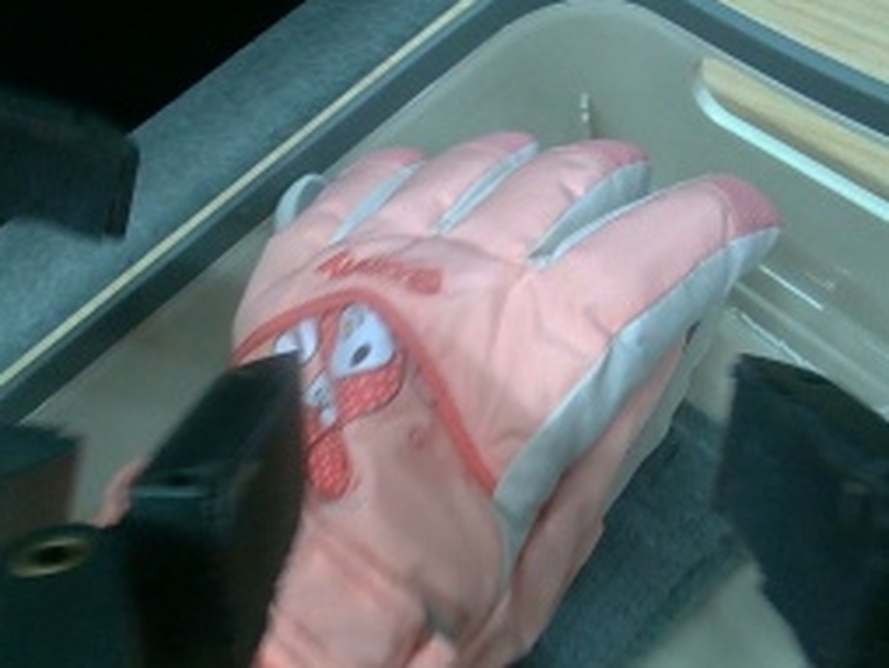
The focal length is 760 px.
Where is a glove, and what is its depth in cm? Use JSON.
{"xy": [484, 288], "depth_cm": 15.5}
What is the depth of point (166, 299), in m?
0.226
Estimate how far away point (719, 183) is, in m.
0.174
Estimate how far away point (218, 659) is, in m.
0.072
